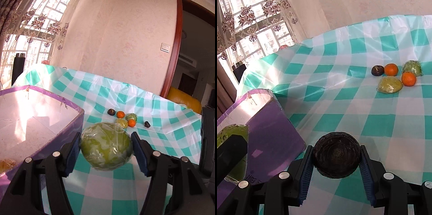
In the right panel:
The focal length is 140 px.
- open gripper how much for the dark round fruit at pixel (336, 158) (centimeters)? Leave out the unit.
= 3.7
